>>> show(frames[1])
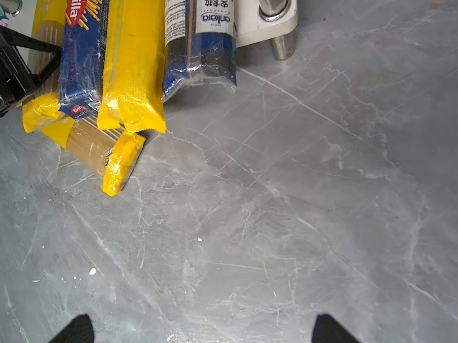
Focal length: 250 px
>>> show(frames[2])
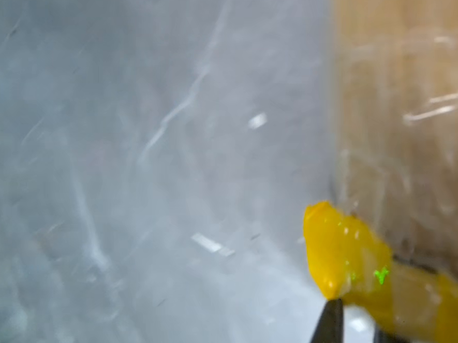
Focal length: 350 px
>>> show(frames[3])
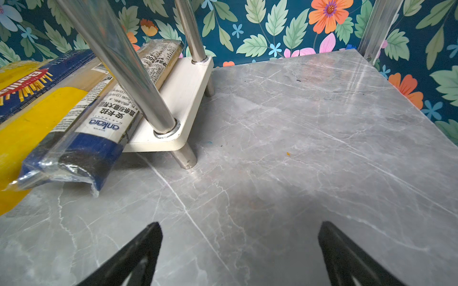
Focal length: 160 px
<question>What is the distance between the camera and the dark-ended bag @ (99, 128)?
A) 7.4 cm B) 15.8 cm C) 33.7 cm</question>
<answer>B) 15.8 cm</answer>
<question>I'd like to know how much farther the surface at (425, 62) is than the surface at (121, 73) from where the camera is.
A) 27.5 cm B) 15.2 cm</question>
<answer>B) 15.2 cm</answer>
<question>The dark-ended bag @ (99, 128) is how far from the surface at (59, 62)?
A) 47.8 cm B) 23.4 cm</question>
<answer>B) 23.4 cm</answer>
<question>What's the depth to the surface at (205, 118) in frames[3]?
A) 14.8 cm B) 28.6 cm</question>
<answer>B) 28.6 cm</answer>
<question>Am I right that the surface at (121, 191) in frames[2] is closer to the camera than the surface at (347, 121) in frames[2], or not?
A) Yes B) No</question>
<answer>B) No</answer>
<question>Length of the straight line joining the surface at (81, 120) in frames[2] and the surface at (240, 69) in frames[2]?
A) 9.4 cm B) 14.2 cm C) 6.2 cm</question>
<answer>A) 9.4 cm</answer>
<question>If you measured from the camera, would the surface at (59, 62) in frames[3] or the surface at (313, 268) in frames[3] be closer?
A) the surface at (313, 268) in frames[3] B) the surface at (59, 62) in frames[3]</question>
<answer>A) the surface at (313, 268) in frames[3]</answer>
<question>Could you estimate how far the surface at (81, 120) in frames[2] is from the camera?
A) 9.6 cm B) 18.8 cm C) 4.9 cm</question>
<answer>B) 18.8 cm</answer>
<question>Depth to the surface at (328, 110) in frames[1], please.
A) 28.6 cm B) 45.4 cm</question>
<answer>A) 28.6 cm</answer>
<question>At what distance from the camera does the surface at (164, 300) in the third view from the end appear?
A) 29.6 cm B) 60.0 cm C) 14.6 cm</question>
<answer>A) 29.6 cm</answer>
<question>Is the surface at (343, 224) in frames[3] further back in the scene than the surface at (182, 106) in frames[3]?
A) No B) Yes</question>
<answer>A) No</answer>
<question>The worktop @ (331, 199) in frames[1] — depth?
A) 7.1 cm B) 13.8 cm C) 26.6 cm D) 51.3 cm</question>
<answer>C) 26.6 cm</answer>
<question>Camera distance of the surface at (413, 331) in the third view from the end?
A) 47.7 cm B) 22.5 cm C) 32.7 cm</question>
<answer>B) 22.5 cm</answer>
